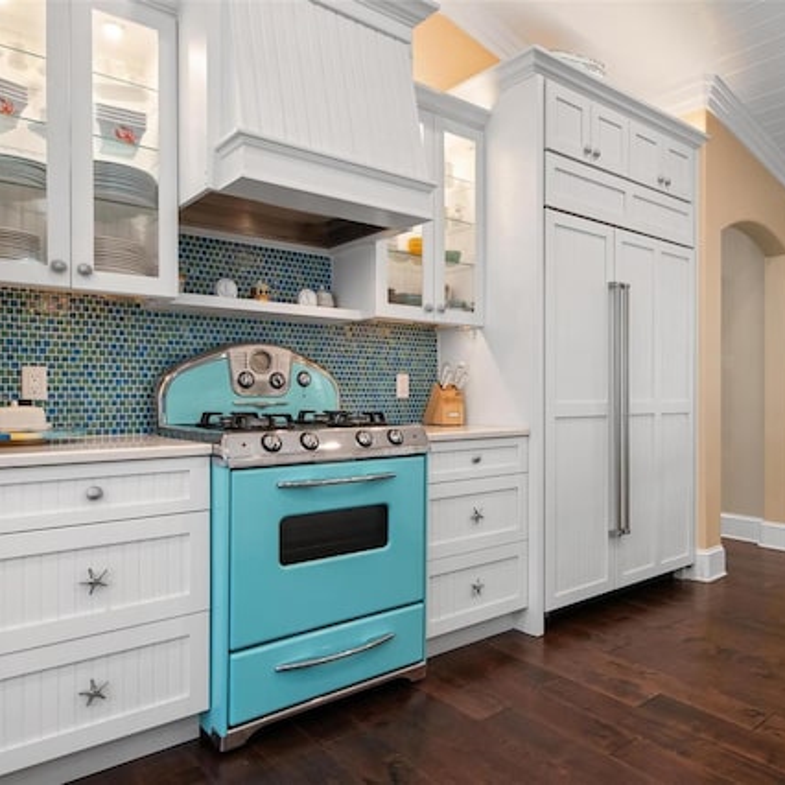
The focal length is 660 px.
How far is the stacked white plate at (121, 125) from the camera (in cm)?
220.1
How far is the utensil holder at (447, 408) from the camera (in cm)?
325.2
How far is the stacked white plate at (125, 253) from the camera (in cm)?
218.6
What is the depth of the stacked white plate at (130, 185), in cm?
220.9
